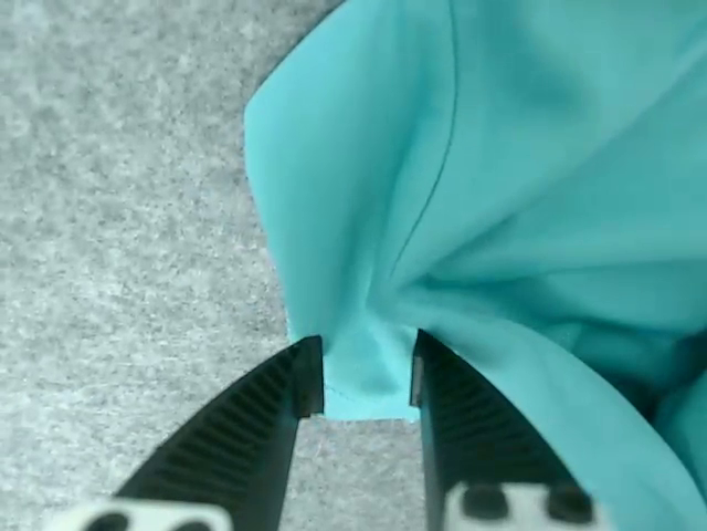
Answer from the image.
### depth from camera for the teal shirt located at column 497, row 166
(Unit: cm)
Close to 11.9 cm.

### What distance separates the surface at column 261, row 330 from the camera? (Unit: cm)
Around 15.2 cm.

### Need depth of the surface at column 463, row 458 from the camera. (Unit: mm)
Depth: 87 mm.

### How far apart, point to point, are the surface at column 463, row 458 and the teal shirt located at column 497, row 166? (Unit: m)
Around 0.067 m, point to point.

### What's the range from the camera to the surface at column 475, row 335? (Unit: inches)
It's roughly 5.3 in from the lens.

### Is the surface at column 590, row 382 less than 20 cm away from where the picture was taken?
yes

